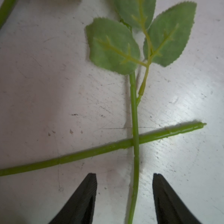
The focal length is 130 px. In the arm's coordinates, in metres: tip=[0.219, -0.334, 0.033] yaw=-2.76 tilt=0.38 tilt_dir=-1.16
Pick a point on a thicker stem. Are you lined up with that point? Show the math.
Thicker stem: pixel (60, 160)
Spot straight below the gripper: (124, 165)
Error right in the image ~ -0.059 m
Error up in the image ~ 0.006 m
Image right, in the arm's axes = (cos(yaw), sin(yaw)) = (cos(-2.76), sin(-2.76)) = (-0.928, -0.372)
Image up, in the arm's axes = (-sin(yaw), cos(yaw)) = (0.372, -0.928)
Move = error right * image right + error up * image up = -0.059 * (-0.928, -0.372) + 0.006 * (0.372, -0.928) = (0.057, 0.016) m
New position = tip + move = (0.219, -0.334) + (0.057, 0.016) = (0.276, -0.318) m
Length of the move = sqrt(0.057**2 + 0.016**2) = 0.059 m
Lined up (within 0.02 m)? 0.059 >= 0.02, so no
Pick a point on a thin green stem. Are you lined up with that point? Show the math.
Thin green stem: pixel (134, 116)
Spot straight below the gripper: (124, 165)
Error right in the image ~ 0.009 m
Error up in the image ~ 0.044 m
Image right, in the arm's axes = (cos(yaw), sin(yaw)) = (cos(-2.76), sin(-2.76)) = (-0.928, -0.372)
Image up, in the arm's axes = (-sin(yaw), cos(yaw)) = (0.372, -0.928)
Move = error right * image right + error up * image up = 0.009 * (-0.928, -0.372) + 0.044 * (0.372, -0.928) = (0.008, -0.044) m
New position = tip + move = (0.219, -0.334) + (0.008, -0.044) = (0.227, -0.378) m
Length of the move = sqrt(0.008**2 + (-0.044)**2) = 0.045 m
Lined up (within 0.02 m)? 0.045 >= 0.02, so no
